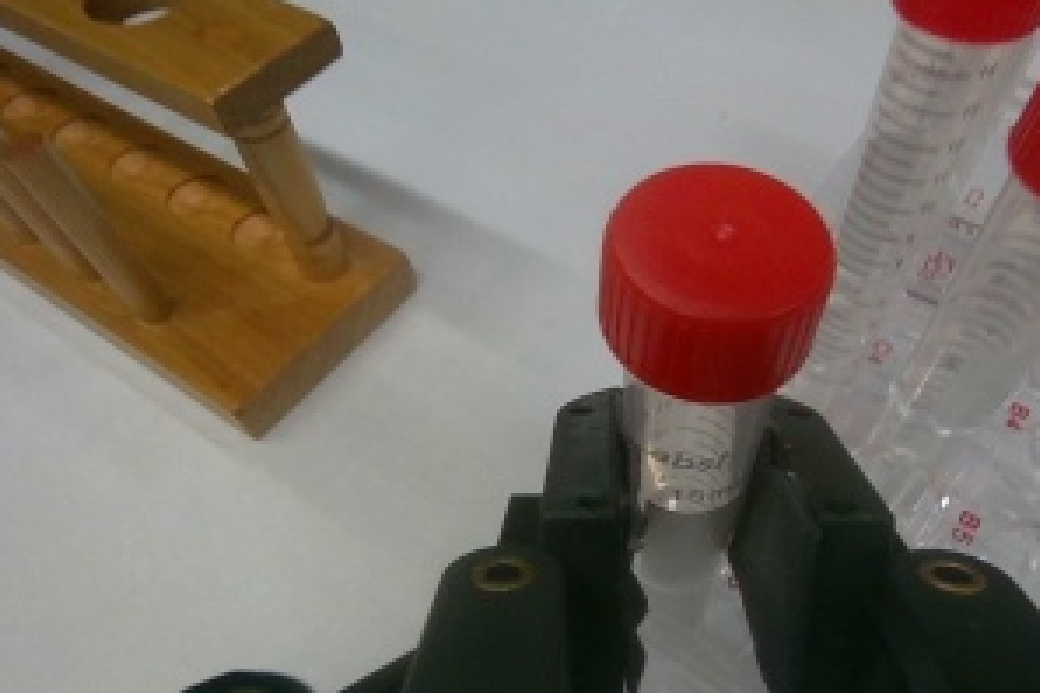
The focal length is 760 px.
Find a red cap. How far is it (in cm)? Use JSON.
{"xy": [719, 253], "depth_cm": 5.4}
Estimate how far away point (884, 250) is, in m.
0.139
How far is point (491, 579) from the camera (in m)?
0.072
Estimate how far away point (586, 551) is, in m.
0.075
